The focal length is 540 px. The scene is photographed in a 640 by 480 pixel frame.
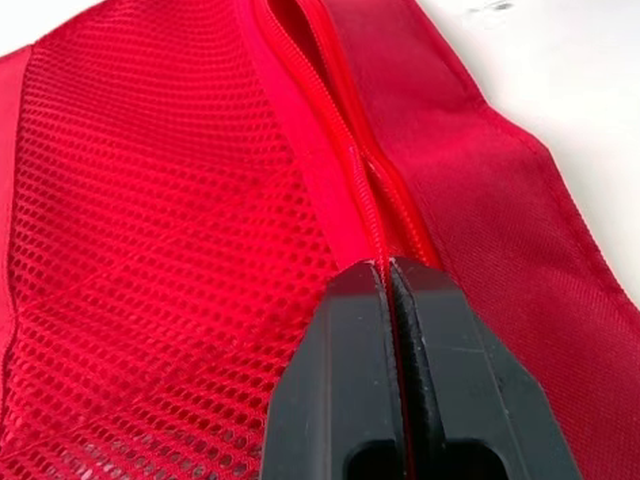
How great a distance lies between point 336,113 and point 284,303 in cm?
4.6

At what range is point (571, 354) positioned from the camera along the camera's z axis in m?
0.10

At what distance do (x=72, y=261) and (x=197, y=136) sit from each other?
0.05 meters

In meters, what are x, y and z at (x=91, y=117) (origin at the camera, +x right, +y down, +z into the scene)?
(-0.075, -0.040, 0.177)

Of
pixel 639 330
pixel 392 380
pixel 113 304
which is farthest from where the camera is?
pixel 113 304

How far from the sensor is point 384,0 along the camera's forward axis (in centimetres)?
15.5

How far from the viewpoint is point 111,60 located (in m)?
0.19

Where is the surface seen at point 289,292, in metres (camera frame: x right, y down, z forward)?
(-0.007, 0.012, 0.121)

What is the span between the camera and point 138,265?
0.14m

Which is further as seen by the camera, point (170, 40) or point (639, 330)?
point (170, 40)

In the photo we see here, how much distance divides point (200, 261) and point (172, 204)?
21 millimetres

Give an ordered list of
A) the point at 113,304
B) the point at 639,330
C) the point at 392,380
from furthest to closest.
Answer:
the point at 113,304
the point at 639,330
the point at 392,380

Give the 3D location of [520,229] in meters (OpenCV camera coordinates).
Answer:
(0.042, -0.002, 0.111)

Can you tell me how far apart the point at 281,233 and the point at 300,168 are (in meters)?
0.02

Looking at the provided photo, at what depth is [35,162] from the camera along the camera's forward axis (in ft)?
0.58

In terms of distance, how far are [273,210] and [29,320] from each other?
0.08 metres

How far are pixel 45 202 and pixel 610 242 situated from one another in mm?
158

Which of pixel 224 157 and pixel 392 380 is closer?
pixel 392 380

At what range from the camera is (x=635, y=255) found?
0.11m

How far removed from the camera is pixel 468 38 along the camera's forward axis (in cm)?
14.9

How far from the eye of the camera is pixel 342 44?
0.14 meters

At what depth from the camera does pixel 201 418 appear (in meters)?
0.12
